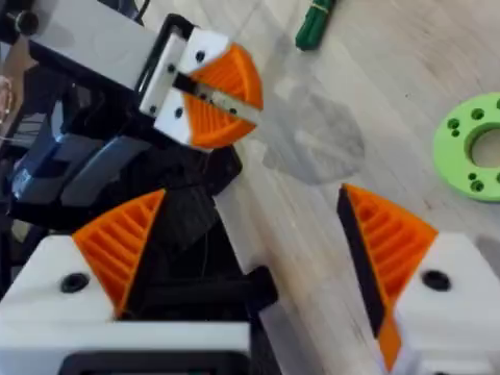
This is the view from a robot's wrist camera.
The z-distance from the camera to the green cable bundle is 45.2 centimeters.
